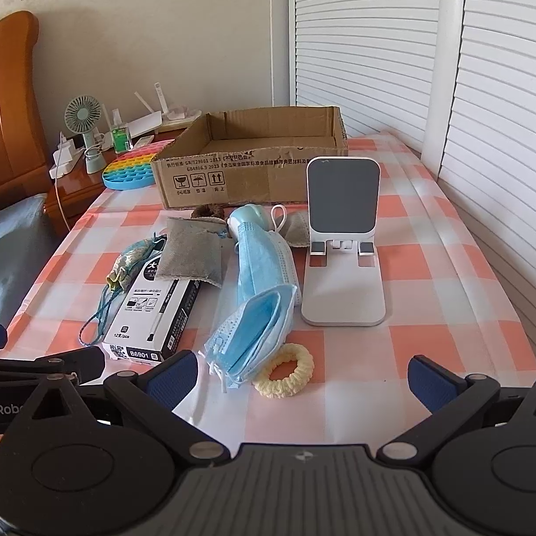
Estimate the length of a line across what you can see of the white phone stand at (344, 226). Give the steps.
Real span ≈ 14.6 cm
Edge pixels: (343, 326), (345, 156)
Span in pixels = √((345 − 343)² + (326 − 156)²) = 170 px
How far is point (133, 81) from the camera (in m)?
0.831
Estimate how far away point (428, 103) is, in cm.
47.4
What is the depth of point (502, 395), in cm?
7.7
